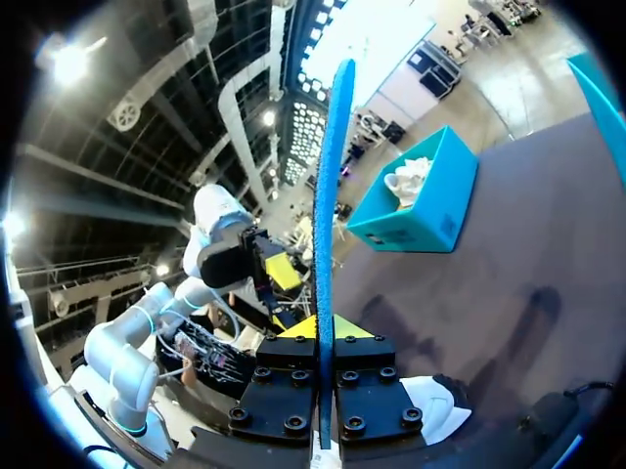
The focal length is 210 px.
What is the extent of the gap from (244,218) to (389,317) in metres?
0.378

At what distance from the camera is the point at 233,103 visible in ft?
13.814

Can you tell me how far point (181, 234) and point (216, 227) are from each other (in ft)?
23.973

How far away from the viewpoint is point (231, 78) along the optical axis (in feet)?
11.286

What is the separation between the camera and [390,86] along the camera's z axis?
394.7 cm

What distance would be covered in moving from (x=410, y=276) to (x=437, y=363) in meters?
0.245

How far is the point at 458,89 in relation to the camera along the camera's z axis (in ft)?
10.098

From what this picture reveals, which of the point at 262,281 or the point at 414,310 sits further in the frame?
the point at 414,310

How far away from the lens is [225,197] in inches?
14.85

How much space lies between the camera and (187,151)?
4.316 meters

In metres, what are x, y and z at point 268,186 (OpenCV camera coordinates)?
(-2.110, -1.965, 7.099)

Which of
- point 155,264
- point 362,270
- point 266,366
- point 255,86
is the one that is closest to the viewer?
point 266,366

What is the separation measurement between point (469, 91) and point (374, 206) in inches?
168.30

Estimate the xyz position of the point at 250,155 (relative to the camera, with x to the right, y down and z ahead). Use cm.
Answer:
(-272.8, -304.3, 663.4)

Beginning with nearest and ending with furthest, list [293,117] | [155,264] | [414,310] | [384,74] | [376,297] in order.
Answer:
1. [414,310]
2. [376,297]
3. [384,74]
4. [155,264]
5. [293,117]

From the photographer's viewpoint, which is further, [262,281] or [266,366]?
[262,281]

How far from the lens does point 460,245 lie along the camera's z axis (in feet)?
1.211

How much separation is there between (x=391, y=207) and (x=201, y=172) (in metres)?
6.307

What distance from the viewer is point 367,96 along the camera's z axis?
4.529 ft

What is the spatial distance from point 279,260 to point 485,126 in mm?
2826

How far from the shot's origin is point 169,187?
4.442m

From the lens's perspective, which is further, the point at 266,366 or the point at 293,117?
the point at 293,117

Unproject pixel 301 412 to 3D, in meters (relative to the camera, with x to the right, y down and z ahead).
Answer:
(-0.008, 0.055, 0.048)
